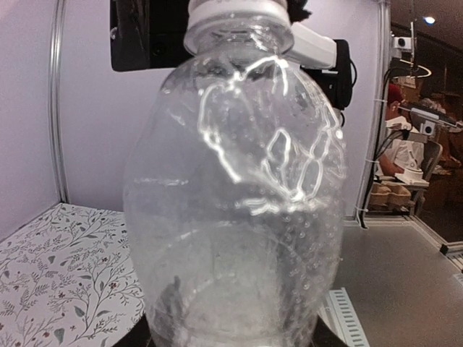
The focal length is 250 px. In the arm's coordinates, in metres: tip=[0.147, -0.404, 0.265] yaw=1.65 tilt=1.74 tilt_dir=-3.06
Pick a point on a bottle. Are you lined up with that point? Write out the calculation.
Bottle: pixel (235, 173)
Going straight down, the gripper lands at: (230, 295)
Offset right in the image ~ -0.002 m
Offset up in the image ~ -0.021 m (measured in the arm's xy plane; from this camera angle, the point appears above the landing spot)
Image right, in the arm's axes = (cos(yaw), sin(yaw)) = (cos(1.65), sin(1.65)) = (-0.079, 0.997)
Image up, in the arm's axes = (-sin(yaw), cos(yaw)) = (-0.997, -0.079)
Move = offset right * image right + offset up * image up = -0.002 * (-0.079, 0.997) + (-0.021) * (-0.997, -0.079) = (0.021, 0.000) m
Goal = tip + move = (0.147, -0.404) + (0.021, 0.000) = (0.168, -0.404) m
Length of the move = sqrt(0.021**2 + 0.000**2) = 0.021 m
Lined up (within 0.02 m)? 0.021 >= 0.02, so no
